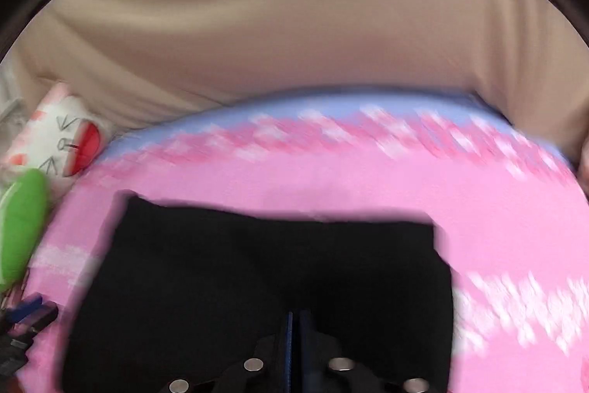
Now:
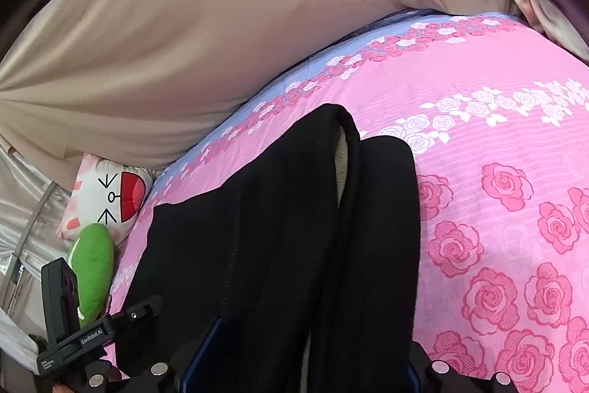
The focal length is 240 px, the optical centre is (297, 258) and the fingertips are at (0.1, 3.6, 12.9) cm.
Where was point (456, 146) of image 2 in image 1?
[484, 361]
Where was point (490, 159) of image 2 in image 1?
[501, 388]
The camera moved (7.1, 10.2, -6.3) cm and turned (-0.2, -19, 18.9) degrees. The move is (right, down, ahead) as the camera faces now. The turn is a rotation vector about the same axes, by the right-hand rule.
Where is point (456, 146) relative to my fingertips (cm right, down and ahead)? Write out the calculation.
In image 1: (484, 361)
Lens distortion: too large to triangulate
Depth by eye ≈ 13.2 cm
Right of the camera ≈ 11.5 cm
Down from the camera ≈ -8.1 cm
From the fingertips = (right, down, depth) - fingertips = (11.5, -8.1, 13.2) - (0.1, 3.6, 12.9) = (11.4, -11.7, 0.3) cm
Between the fingers? no
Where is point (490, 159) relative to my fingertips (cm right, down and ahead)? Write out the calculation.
In image 1: (501, 388)
Lens distortion: too large to triangulate
Depth by eye ≈ 11.1 cm
Right of the camera ≈ 12.9 cm
Down from the camera ≈ -6.6 cm
From the fingertips = (right, down, depth) - fingertips = (12.9, -6.6, 11.1) - (0.1, 3.6, 12.9) = (12.8, -10.2, -1.8) cm
Between the fingers? no
